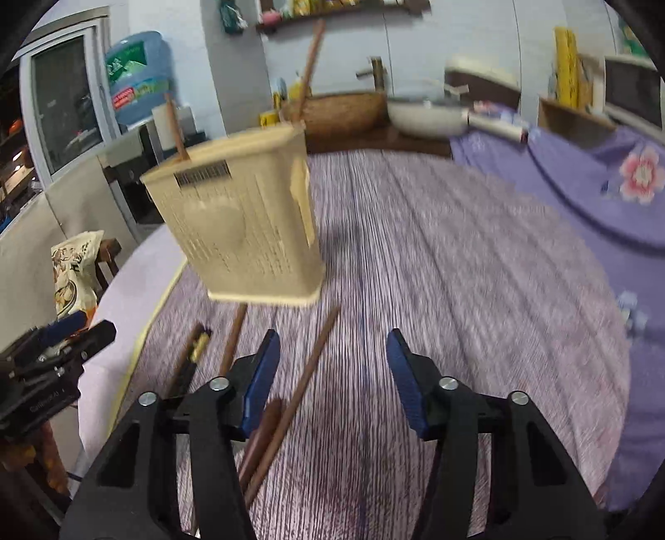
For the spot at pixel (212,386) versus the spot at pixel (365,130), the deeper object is the spot at pixel (365,130).
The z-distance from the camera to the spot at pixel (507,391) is 5.6 inches.
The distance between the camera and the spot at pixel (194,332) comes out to 8.9 inches.
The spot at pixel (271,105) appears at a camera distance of 41.2 inches.
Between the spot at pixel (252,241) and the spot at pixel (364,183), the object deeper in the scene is the spot at pixel (364,183).
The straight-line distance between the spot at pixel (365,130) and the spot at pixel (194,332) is 31.3 inches.
